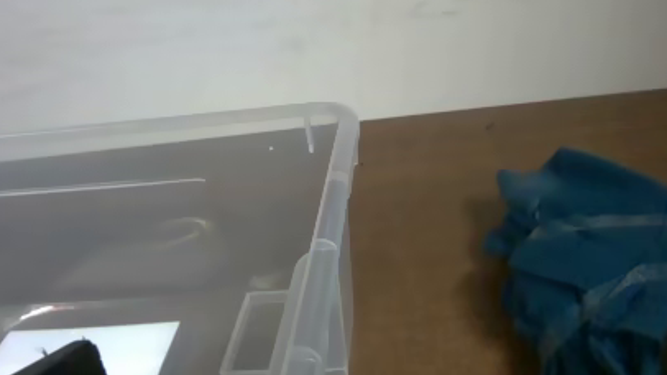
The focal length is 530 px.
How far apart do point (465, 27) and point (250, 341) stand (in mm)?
406

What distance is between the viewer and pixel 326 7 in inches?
22.40

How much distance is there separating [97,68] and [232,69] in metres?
0.154

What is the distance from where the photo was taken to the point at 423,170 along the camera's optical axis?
0.510m

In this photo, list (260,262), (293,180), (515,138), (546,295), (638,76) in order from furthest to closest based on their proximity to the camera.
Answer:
(638,76)
(515,138)
(260,262)
(293,180)
(546,295)

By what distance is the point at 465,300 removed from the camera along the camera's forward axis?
1.155 feet

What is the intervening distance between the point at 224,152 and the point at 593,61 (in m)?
0.459

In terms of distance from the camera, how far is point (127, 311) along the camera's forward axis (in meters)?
0.384

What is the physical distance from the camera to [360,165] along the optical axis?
21.17 inches

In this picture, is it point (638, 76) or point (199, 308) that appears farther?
point (638, 76)

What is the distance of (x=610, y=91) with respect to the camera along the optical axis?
1.972ft

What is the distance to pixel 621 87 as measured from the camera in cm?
59.8

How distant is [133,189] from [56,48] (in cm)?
35.4

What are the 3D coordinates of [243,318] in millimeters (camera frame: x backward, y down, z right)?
(-365, 88, -60)

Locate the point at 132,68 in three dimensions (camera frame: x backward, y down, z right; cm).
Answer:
(-61.4, -13.6, -22.9)

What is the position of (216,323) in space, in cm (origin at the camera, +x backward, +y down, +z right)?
(-36.4, 9.1, -7.8)

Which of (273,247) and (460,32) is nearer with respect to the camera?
(273,247)

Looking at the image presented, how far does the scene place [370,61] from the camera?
59.8 centimetres

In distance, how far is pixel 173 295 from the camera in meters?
0.385

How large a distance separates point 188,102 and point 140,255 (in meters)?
0.303

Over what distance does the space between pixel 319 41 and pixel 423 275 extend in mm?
316

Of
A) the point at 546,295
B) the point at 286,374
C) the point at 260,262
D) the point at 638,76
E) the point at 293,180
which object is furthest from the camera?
the point at 638,76

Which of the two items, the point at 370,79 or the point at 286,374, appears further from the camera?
the point at 370,79
